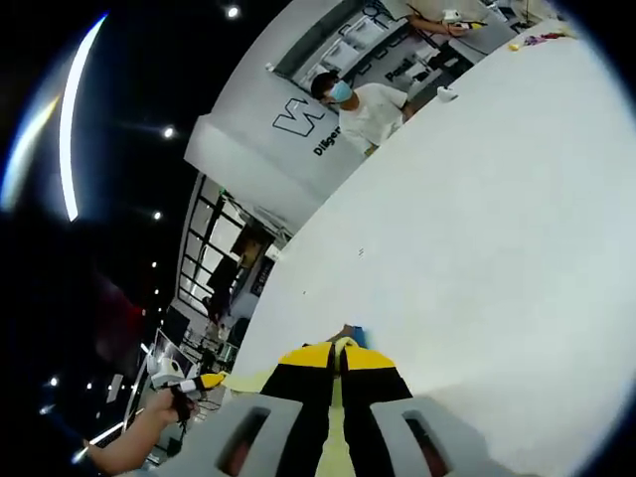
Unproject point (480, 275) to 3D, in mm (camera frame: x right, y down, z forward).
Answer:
(154, 29, 171)

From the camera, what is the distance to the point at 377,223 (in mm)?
432

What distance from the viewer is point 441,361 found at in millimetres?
154

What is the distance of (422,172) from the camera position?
38.6 cm

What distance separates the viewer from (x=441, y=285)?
0.688 feet

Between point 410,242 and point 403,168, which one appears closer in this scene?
point 410,242

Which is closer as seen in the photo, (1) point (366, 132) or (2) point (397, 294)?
(2) point (397, 294)

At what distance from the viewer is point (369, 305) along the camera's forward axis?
0.298 metres

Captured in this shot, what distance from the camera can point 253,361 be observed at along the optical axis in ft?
1.785

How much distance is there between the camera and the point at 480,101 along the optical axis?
0.312 m

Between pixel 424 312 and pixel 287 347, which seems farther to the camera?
pixel 287 347

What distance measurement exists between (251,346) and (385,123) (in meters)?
1.407

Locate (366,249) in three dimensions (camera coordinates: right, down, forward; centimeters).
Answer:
(7.3, 0.5, 40.6)

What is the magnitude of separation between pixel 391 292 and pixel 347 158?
241.6 cm

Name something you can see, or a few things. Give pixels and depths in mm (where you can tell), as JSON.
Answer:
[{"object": "white table", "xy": [477, 229], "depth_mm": 204}, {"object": "collar", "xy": [351, 332]}]

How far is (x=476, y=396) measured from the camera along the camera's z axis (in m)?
0.103

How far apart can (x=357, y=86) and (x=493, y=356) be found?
8.318 ft

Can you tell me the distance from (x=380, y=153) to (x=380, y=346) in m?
0.711
